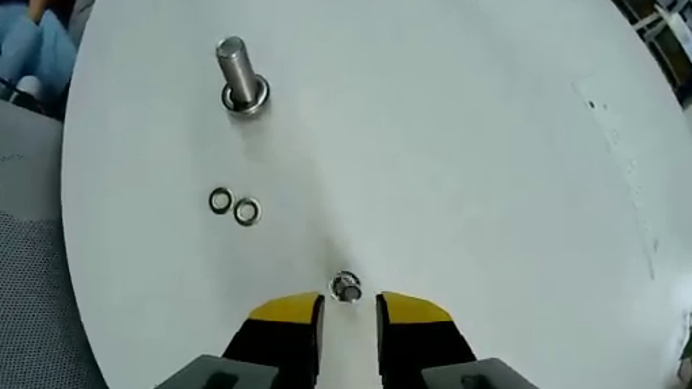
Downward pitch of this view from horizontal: 75°
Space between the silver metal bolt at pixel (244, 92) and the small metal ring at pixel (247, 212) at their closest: 5.9 centimetres
